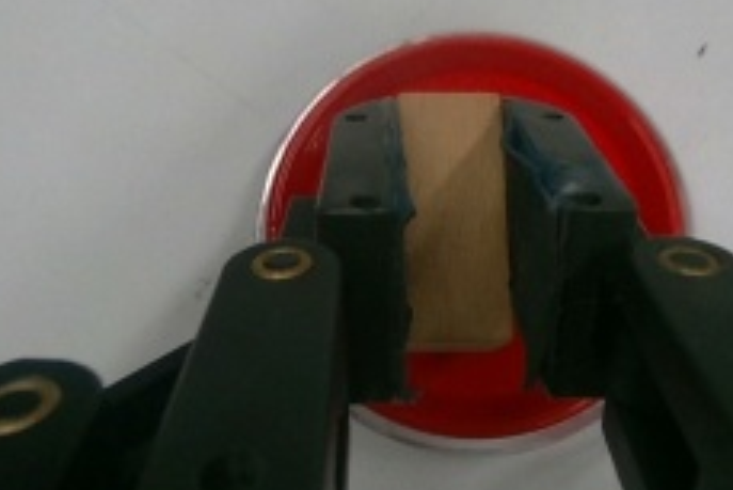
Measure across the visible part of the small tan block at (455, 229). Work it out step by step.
Actual size ~ 3.9 cm
Edge pixels: (448, 95), (463, 350)
Size in the image = sqrt((463 - 448)**2 + (350 - 95)**2) = 255 px
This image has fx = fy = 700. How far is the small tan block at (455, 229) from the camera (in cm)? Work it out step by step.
Distance = focal length * actual size / size in the image = 700 * 3.9 / 255 = 10.7 cm
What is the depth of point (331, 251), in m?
0.08
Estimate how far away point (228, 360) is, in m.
0.06
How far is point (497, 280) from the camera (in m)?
0.10
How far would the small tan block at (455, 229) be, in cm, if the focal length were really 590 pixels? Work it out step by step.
Distance = focal length * actual size / size in the image = 590 * 3.9 / 255 = 9.0 cm
